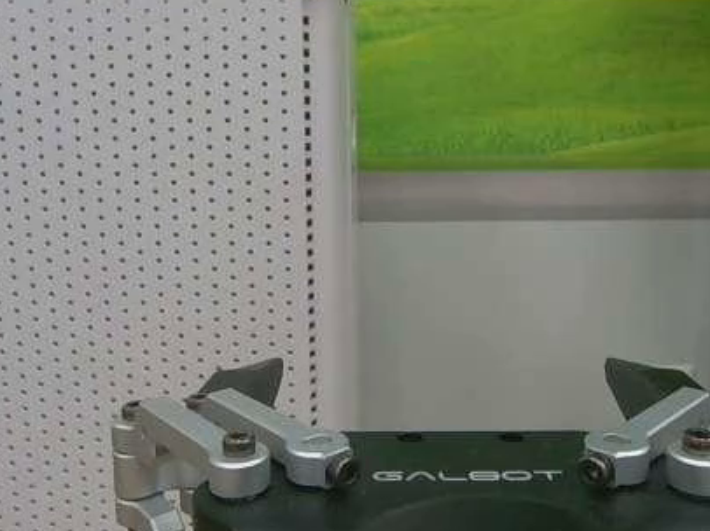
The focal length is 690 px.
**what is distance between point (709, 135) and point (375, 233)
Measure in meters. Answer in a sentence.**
Going straight from point (709, 135) to point (375, 233) covers 0.570 meters.

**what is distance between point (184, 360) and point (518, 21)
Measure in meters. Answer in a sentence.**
Going straight from point (184, 360) to point (518, 21) covers 0.745 meters.

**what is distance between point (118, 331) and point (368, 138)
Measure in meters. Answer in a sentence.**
Going straight from point (118, 331) to point (368, 138) covers 0.562 meters.

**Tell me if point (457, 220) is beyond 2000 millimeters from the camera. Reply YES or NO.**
NO

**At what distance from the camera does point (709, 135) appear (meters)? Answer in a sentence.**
Point (709, 135) is at a depth of 1.064 meters.

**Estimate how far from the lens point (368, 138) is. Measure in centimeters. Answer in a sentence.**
Measured from the camera, point (368, 138) is 109.1 centimeters away.

